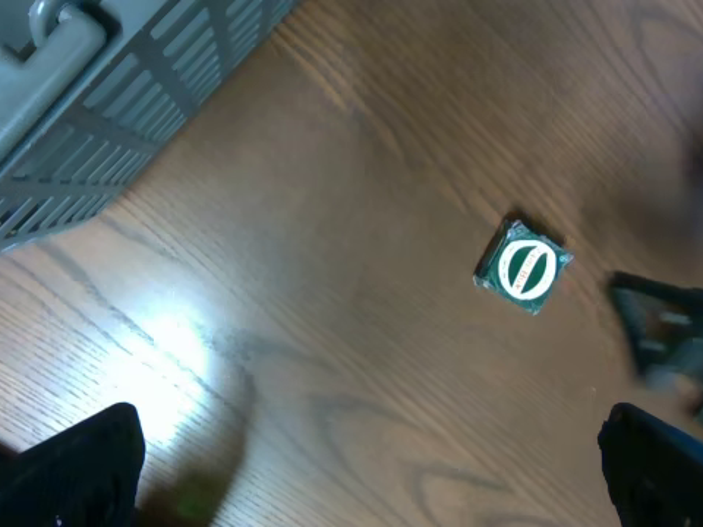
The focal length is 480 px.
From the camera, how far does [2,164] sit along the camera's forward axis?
157 mm

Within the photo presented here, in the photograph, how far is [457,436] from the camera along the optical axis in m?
0.445

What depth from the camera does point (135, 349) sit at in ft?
1.286

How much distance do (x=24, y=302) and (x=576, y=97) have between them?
0.502 metres

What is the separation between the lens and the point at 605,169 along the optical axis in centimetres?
44.5

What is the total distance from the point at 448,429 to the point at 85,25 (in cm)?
41.4

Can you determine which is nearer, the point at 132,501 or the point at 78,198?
the point at 132,501

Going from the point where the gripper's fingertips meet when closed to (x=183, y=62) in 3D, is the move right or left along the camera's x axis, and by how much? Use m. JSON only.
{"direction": "left", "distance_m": 0.083}

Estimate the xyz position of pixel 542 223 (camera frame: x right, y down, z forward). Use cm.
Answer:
(17.9, -3.8, 43.8)

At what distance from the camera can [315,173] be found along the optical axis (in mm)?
401

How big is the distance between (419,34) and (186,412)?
0.377 metres

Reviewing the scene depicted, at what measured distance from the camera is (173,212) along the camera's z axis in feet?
1.269

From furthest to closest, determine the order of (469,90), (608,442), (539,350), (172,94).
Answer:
1. (539,350)
2. (469,90)
3. (172,94)
4. (608,442)

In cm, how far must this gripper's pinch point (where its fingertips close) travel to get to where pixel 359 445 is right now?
36.0

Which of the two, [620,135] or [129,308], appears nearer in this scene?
[129,308]

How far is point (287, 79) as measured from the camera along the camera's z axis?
0.391 meters

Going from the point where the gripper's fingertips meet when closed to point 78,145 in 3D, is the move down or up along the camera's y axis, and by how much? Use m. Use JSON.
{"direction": "up", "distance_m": 0.083}

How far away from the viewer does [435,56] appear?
1.338 ft

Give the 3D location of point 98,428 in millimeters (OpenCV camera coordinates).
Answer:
(-44, 29, 85)

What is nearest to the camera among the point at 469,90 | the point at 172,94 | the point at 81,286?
the point at 172,94

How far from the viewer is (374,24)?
0.397 metres

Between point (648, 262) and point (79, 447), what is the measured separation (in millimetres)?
514

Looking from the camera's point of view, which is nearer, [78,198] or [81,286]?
[78,198]

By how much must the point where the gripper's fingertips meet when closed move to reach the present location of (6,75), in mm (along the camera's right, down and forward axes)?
(-102, -88, 45)

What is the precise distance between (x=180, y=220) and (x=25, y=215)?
167 millimetres

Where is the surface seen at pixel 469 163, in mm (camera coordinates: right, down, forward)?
(106, -90, 422)

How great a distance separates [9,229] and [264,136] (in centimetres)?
21.4
